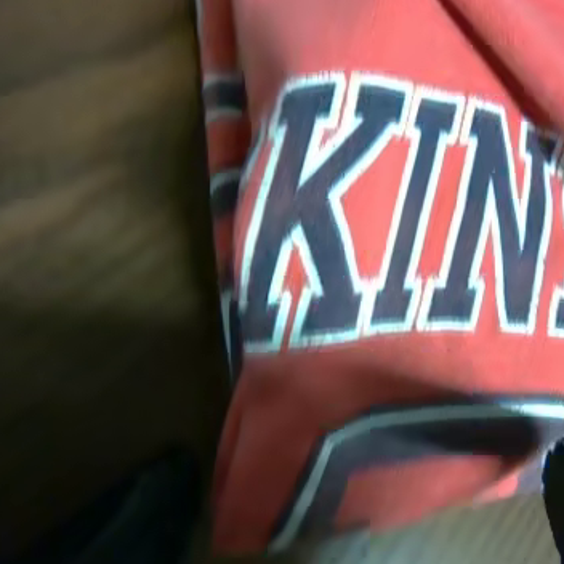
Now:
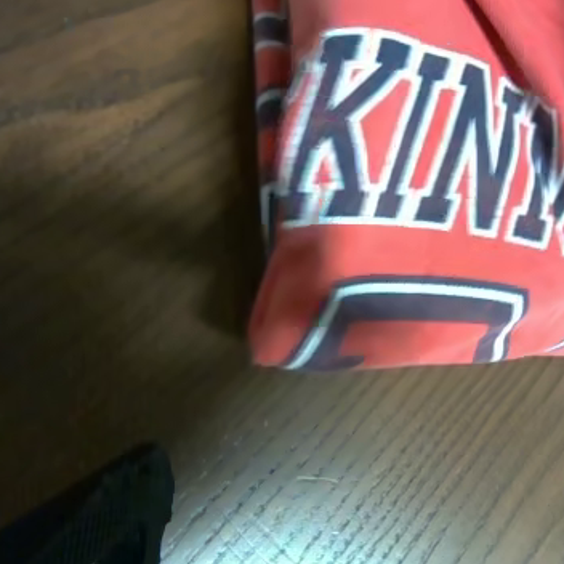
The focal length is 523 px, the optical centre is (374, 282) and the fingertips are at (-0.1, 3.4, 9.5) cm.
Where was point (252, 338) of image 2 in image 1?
[215, 518]
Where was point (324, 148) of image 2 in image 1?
[292, 240]
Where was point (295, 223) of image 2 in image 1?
[262, 347]
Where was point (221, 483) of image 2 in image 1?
out of view
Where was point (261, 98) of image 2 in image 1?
[215, 181]
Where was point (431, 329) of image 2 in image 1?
[461, 465]
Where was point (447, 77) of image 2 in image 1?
[454, 128]
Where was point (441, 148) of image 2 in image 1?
[454, 221]
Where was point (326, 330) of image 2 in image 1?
[315, 494]
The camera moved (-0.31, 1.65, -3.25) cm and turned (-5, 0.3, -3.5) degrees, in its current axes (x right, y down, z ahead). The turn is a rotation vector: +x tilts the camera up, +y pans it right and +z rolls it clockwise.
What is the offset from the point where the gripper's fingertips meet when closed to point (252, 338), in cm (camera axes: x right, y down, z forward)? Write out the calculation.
Match in image 1: (215, 518)
Lens distortion: small
With the camera's turn undone = (215, 518) rotated by (5, -0.3, 3.5) degrees = (205, 456)
Shift in y = 456 − 338 = 118 px
Pixels from centre = 456 − 282 = 174 px
Depth = (focal length × move down − pixels from centre × move ahead) ÷ shift = (523 × 1.65 − 174 × (-3.25)) ÷ 118 = (862.95 − (-565.5)) ÷ 118 = 1428.45 ÷ 118 = 12.1 cm
Right of the camera = (x − centre x) × depth ÷ focal length = (252 − 374) × 12.1 ÷ 523 = -2.8 cm
Down from the camera = (y − centre y) × depth ÷ focal length = (338 − 282) × 12.1 ÷ 523 = 1.3 cm
From the fingertips = (right, down, depth) − fingertips = (-2.8, 1.3, 12.1) − (-0.1, 3.4, 9.5) = (-2.7, -2.1, 2.6) cm
Is that point where the fingertips would close? no
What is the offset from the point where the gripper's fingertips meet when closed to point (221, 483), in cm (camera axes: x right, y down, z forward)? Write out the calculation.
Match in image 1: out of view, so can't triangulate
Depth ≈ 12.5 cm
Right of the camera = (x − centre x) × depth ÷ focal length = (221 − 374) × 12.5 ÷ 523 = -3.7 cm
Down from the camera = (y − centre y) × depth ÷ focal length = (483 − 282) × 12.5 ÷ 523 = 4.8 cm
From the fingertips = (right, down, depth) − fingertips = (-3.7, 4.8, 12.5) − (-0.1, 3.4, 9.5) = (-3.6, 1.4, 3.0) cm
Is that point where the fingertips would close? no
